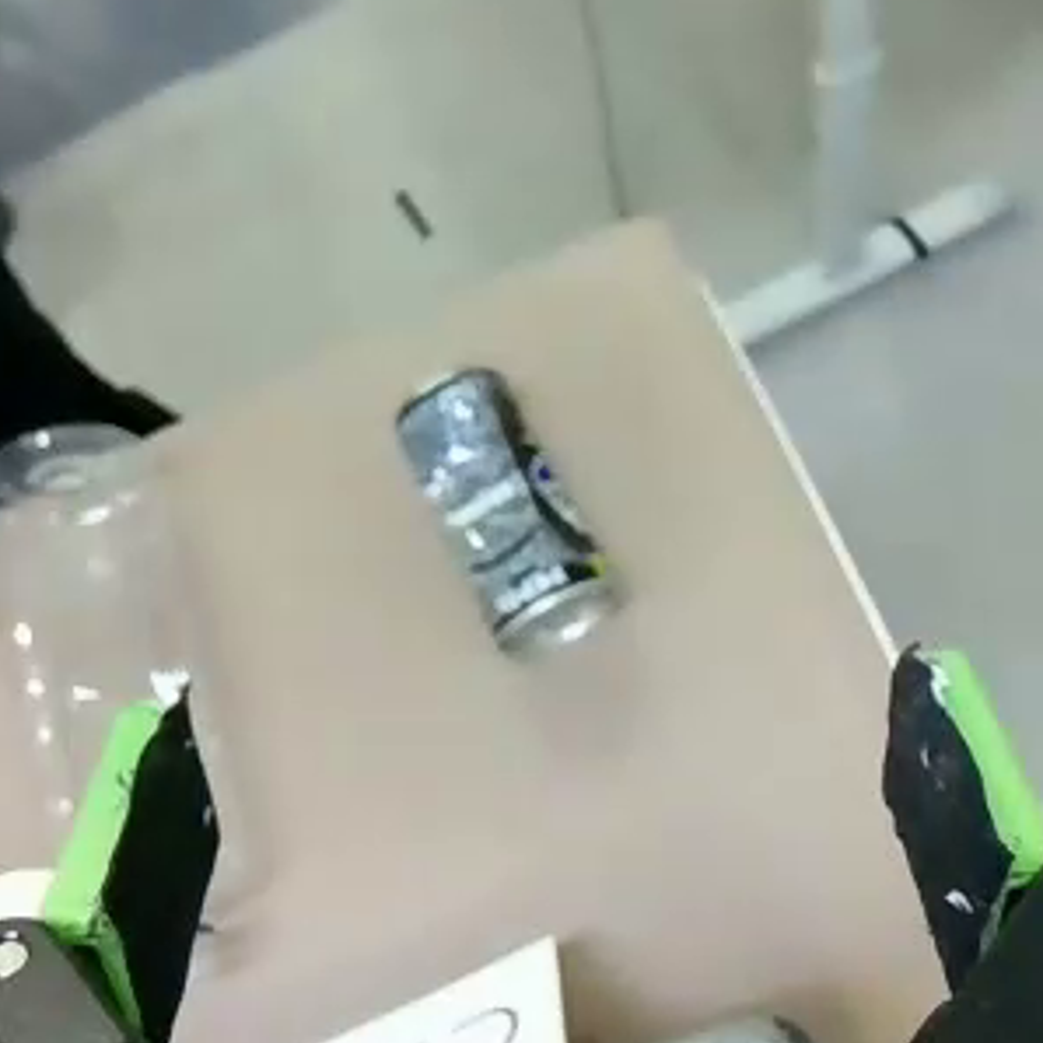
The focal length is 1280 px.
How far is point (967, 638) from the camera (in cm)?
130.5
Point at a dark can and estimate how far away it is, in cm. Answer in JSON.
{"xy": [537, 568], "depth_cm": 47.5}
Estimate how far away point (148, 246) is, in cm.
174.2
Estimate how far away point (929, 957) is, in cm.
42.8
